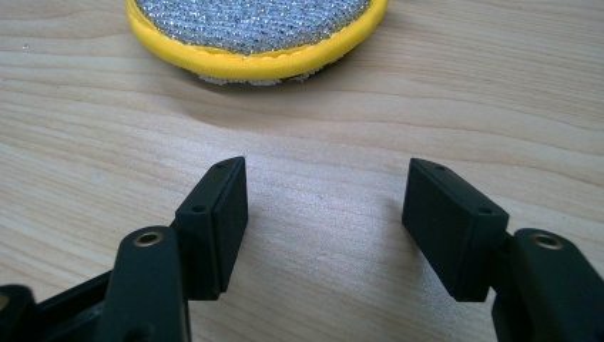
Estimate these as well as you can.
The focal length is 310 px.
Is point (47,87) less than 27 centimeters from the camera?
yes
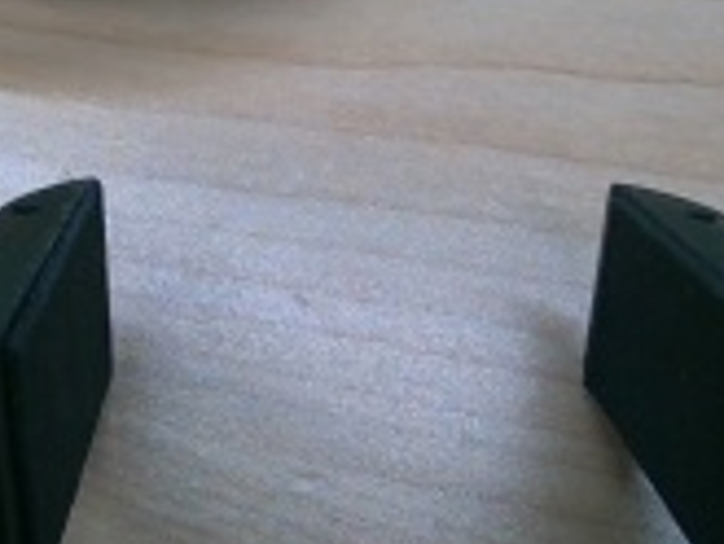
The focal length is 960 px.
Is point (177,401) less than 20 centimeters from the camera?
yes
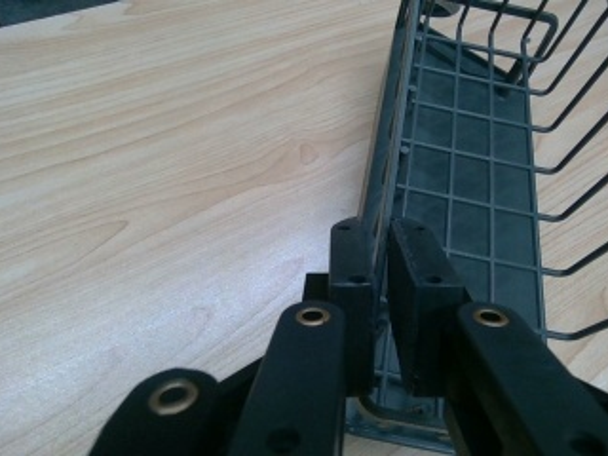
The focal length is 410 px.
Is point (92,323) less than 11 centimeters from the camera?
no
